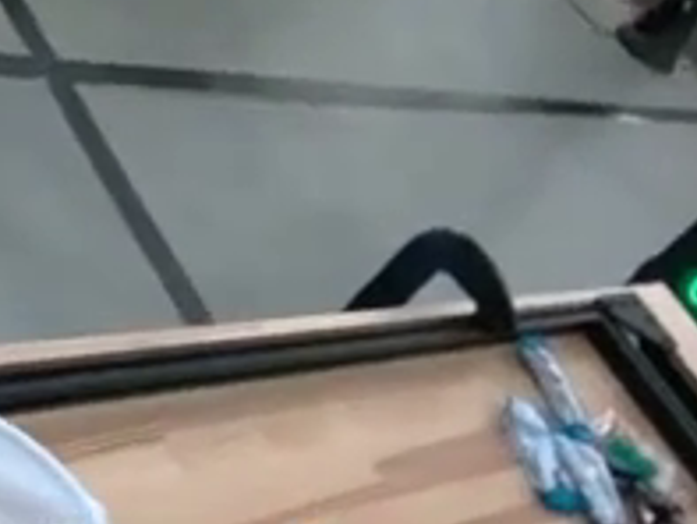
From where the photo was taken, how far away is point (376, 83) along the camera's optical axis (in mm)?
3312

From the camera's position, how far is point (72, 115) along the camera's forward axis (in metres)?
2.37

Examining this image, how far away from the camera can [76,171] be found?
224.9 cm

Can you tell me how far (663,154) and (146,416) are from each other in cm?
377.8

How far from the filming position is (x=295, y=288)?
2.41 m

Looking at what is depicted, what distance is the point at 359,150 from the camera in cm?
298.7

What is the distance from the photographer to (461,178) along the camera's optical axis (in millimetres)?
3197

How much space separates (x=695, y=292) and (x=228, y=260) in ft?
3.13

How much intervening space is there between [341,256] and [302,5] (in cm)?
107.7

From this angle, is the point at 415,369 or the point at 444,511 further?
the point at 415,369

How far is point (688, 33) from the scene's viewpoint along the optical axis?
4.81 m

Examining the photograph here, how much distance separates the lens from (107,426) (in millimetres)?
609

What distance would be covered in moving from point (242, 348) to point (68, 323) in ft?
4.23

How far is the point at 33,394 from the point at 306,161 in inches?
87.98

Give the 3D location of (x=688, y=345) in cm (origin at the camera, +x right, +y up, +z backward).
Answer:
(28.6, -7.5, -107.5)

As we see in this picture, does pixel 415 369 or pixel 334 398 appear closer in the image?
pixel 334 398

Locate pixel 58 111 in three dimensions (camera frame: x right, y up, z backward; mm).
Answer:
(-599, 315, -2349)

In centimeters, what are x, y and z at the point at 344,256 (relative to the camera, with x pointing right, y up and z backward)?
(-1.7, 1.0, -260.7)

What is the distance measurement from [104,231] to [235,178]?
1.543 feet

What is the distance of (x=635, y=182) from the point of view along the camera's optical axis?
3.89m
